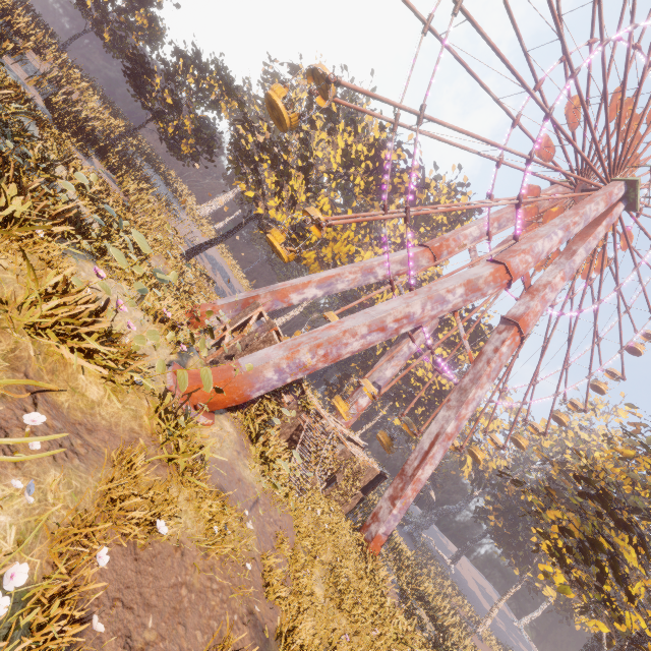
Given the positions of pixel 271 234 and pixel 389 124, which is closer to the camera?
pixel 271 234

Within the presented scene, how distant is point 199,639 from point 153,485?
8.11 feet

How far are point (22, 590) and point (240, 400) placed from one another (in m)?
8.71

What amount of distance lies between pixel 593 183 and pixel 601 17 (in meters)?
8.45

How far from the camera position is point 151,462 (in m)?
6.54

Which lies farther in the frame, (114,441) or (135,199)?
(135,199)

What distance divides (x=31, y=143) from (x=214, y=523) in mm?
14465

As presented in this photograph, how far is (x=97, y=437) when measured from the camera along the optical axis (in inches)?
258

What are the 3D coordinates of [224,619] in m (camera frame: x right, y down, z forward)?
(-1.84, 5.35, 5.91)

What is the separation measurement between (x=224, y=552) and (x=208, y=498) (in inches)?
51.2

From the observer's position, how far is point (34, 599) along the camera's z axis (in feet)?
10.7

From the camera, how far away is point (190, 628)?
204 inches

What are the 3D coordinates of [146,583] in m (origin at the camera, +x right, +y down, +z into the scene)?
(-2.78, 4.02, 5.07)

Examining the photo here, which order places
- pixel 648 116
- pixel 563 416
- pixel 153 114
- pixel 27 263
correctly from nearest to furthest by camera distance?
pixel 27 263 → pixel 648 116 → pixel 153 114 → pixel 563 416

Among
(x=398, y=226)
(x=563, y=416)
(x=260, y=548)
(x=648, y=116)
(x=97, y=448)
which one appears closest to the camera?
(x=97, y=448)

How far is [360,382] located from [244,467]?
36.8ft

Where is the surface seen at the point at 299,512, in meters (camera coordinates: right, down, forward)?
(-1.06, 7.61, 13.27)

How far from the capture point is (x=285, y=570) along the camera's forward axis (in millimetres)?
9641

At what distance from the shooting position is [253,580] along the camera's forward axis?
7.58m

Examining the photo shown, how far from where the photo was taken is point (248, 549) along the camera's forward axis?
797 cm

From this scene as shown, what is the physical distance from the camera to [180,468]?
23.9 ft

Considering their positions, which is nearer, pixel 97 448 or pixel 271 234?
pixel 97 448

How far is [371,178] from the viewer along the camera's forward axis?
2461 centimetres
